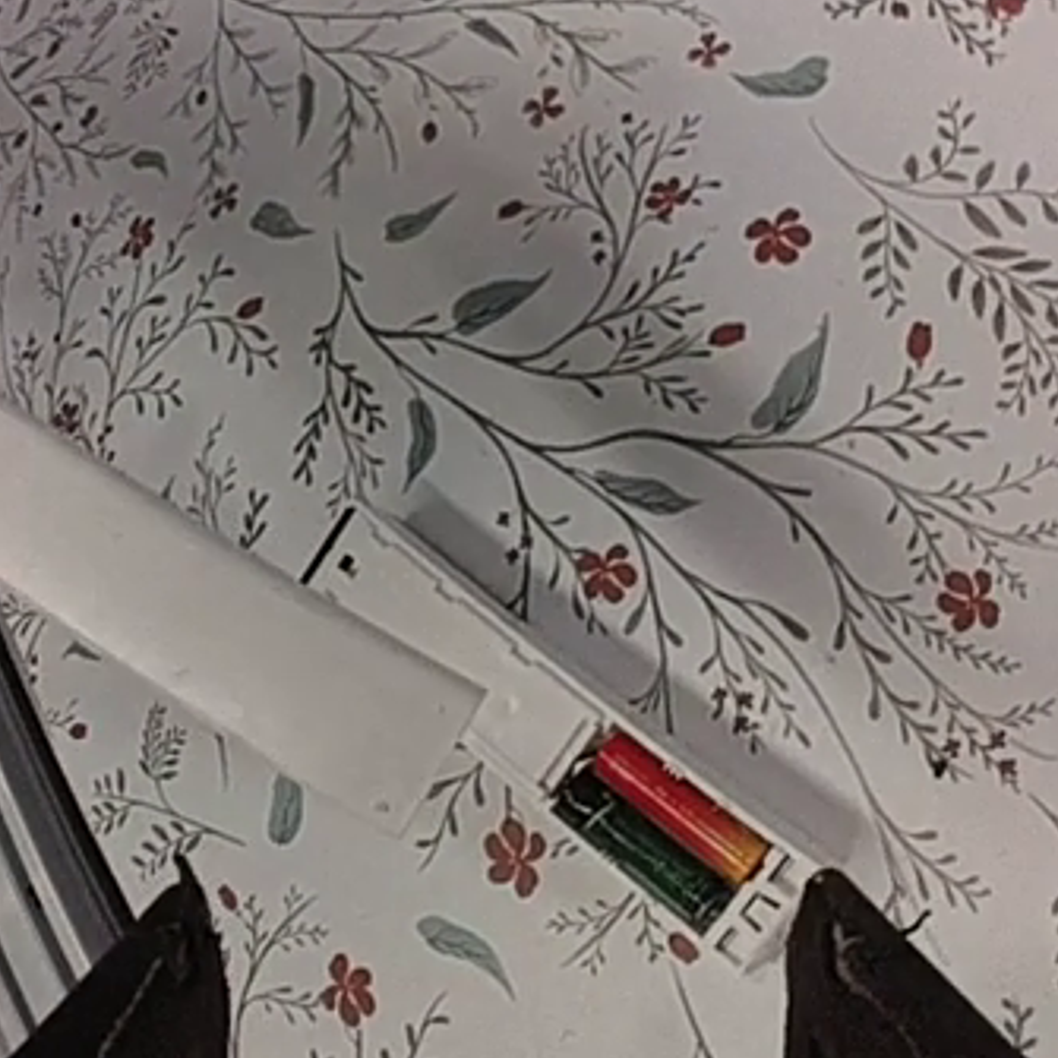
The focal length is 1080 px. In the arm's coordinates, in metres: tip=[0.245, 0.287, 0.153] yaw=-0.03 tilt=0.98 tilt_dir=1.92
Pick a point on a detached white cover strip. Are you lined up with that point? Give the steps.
Detached white cover strip: pixel (270, 661)
Spot straight below the gripper: (833, 865)
Gap right in the picture ≈ -0.053 m
Gap up in the picture ≈ 0.035 m
Picture right, in the arm's axes = (cos(yaw), sin(yaw)) = (cos(-0.03), sin(-0.03)) = (1.000, -0.030)
Picture up, in the arm's axes = (-sin(yaw), cos(yaw)) = (0.030, 1.000)
Move = gap right × picture right + gap up × picture up = -0.053 × (1.000, -0.030) + 0.035 × (0.030, 1.000) = (-0.052, 0.037) m
New position = tip + move = (0.245, 0.287) + (-0.052, 0.037) = (0.193, 0.324) m
Length of the move = √((-0.052)² + 0.037²) = 0.064 m
Lined up (within 0.02 m)? 0.064 ≥ 0.02, so no
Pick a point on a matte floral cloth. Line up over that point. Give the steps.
Matte floral cloth: pixel (803, 134)
Spot straight below the gripper: (833, 865)
Gap right in the picture ≈ 0.018 m (as if seen from straight overhead; perspective puts the point's pixel left of the landing spot)
Gap up in the picture ≈ 0.182 m
Picture right, in the arm's axes = (cos(yaw), sin(yaw)) = (cos(-0.03), sin(-0.03)) = (1.000, -0.030)
Picture up, in the arm's axes = (-sin(yaw), cos(yaw)) = (0.030, 1.000)
Move = gap right × picture right + gap up × picture up = 0.018 × (1.000, -0.030) + 0.182 × (0.030, 1.000) = (0.023, 0.181) m
New position = tip + move = (0.245, 0.287) + (0.023, 0.181) = (0.268, 0.468) m
Length of the move = √(0.023² + 0.181²) = 0.182 m
Already lined up (within 0.02 m)? 0.182 ≥ 0.02, so no
